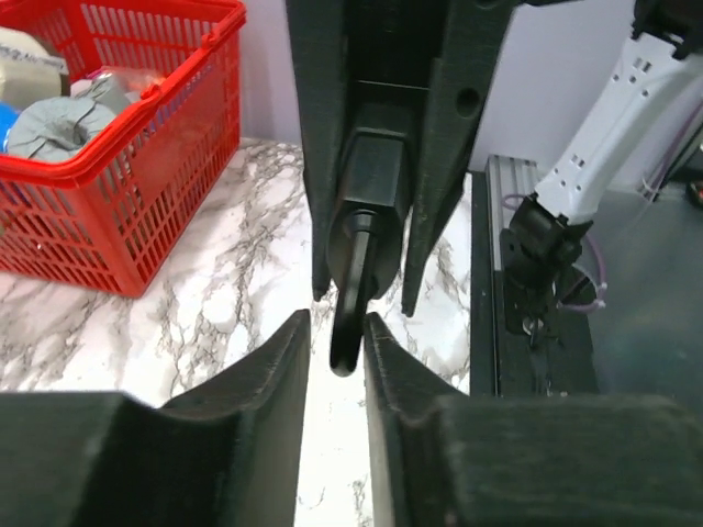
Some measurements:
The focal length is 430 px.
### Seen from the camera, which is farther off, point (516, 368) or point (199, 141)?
point (199, 141)

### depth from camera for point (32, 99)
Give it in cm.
53.0

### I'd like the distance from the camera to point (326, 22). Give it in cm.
14.4

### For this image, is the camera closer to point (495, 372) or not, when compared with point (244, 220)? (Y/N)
Y

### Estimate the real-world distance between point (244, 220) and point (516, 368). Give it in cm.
45.6

